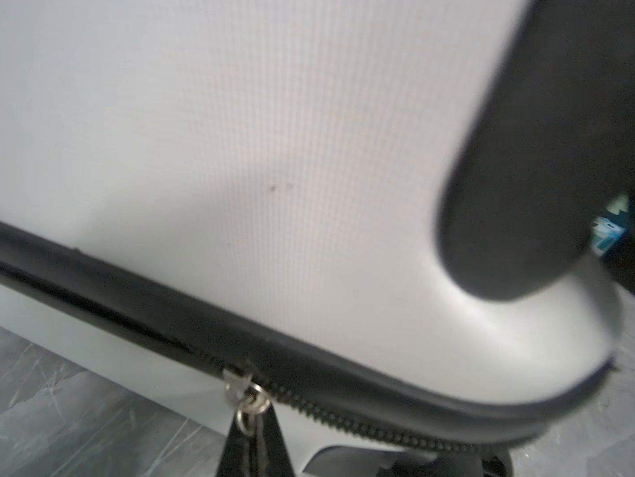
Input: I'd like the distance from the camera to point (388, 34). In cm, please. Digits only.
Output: 4.3
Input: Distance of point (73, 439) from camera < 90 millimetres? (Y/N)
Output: N
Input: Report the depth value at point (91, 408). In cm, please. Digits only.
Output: 15.5
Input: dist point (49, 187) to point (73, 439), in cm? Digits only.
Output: 16.1
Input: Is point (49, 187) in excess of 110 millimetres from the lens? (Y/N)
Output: N
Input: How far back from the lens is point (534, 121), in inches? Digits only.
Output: 1.9
